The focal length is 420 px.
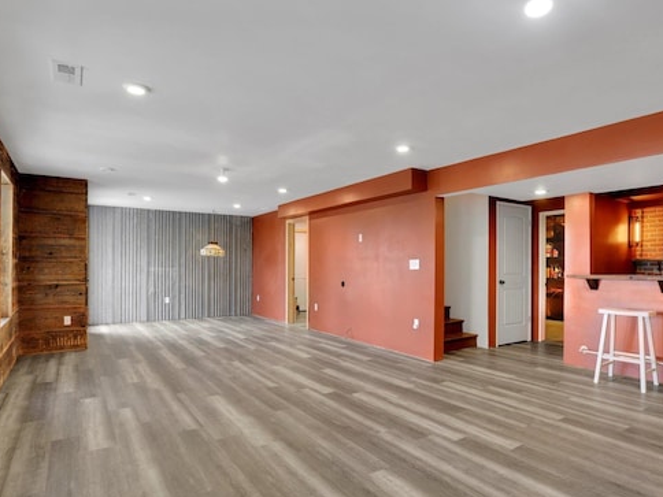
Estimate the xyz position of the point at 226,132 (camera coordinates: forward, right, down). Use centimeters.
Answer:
(387, -92, -103)

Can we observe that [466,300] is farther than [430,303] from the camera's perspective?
Yes

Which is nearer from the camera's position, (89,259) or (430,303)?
(430,303)

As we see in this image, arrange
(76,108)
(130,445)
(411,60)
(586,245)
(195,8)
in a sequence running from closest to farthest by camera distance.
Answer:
(195,8)
(411,60)
(130,445)
(76,108)
(586,245)

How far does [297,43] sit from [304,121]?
121 centimetres

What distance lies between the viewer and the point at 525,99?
2.90m

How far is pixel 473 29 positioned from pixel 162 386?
4.08 meters

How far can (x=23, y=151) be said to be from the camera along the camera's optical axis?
483cm

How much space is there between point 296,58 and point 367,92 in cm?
62

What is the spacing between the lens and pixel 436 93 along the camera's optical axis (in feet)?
9.44

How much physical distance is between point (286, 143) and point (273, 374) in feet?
8.14

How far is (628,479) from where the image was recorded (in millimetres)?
2265

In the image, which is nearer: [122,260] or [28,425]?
[28,425]

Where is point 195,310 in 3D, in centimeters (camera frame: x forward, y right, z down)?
(974, -303, 140)

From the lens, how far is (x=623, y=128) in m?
3.29

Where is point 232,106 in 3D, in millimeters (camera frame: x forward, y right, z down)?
(3229, -726, -1053)

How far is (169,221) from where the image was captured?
9.58 meters

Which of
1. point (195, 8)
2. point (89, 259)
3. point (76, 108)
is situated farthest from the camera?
point (89, 259)

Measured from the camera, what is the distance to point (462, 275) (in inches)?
255

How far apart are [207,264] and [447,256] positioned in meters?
5.67

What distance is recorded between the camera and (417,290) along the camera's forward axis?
5503 millimetres

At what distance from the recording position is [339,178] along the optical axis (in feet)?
19.0

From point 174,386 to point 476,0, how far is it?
13.4ft
